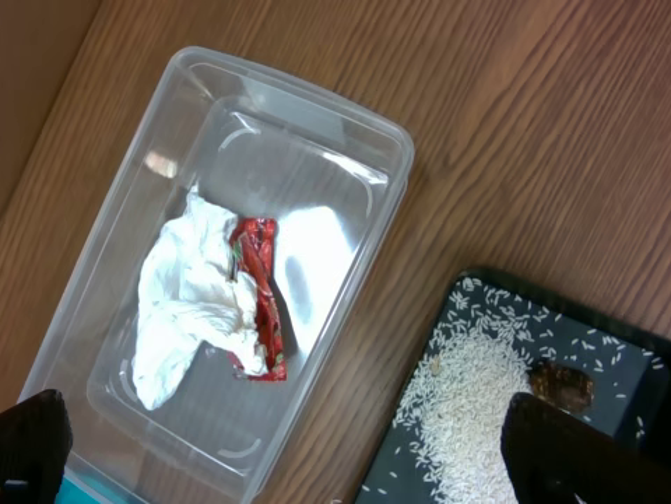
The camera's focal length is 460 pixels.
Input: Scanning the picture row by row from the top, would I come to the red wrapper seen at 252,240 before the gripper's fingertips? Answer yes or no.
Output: yes
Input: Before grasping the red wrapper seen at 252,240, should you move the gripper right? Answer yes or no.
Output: no
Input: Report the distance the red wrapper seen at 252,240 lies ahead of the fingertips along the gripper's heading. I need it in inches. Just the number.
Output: 11
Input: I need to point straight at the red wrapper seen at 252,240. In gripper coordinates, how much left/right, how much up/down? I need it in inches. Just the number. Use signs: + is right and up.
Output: [-1, -3]
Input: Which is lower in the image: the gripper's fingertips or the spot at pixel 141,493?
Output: the spot at pixel 141,493
